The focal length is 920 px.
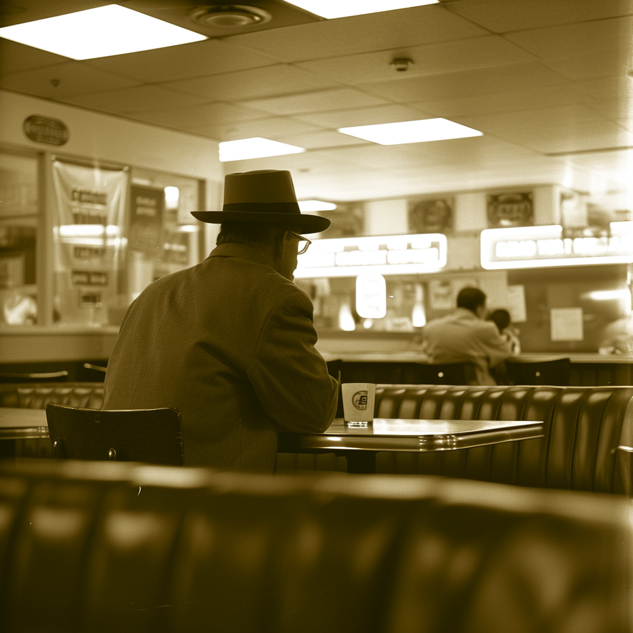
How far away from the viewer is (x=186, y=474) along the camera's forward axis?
110cm

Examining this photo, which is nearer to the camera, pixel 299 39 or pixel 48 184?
pixel 299 39

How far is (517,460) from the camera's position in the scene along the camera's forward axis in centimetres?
329

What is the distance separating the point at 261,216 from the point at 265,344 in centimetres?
43

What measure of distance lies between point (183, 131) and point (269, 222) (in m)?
5.19

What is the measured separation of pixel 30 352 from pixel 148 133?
2017 mm

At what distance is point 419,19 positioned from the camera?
15.6 ft

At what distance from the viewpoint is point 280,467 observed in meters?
3.67

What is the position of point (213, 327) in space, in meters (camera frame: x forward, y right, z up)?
(2.21, -0.25, -0.03)

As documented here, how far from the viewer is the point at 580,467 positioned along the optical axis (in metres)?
3.17

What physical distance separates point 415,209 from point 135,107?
16.5 feet

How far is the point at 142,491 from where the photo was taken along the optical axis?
3.52 feet

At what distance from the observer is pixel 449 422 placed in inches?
103

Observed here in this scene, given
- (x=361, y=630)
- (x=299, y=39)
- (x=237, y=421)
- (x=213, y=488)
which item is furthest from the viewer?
(x=299, y=39)

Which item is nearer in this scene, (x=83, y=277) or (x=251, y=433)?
(x=251, y=433)

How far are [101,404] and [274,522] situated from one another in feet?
10.2

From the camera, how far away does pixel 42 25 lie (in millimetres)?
4938

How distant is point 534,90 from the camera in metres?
6.20

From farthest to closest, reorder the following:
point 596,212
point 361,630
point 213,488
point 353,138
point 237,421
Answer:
point 596,212 → point 353,138 → point 237,421 → point 213,488 → point 361,630

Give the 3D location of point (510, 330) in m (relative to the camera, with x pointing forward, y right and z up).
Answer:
(8.84, 1.87, -0.13)

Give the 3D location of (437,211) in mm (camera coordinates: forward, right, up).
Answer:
(10875, 1428, 1238)

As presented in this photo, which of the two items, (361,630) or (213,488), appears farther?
(213,488)

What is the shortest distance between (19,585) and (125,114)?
20.3ft
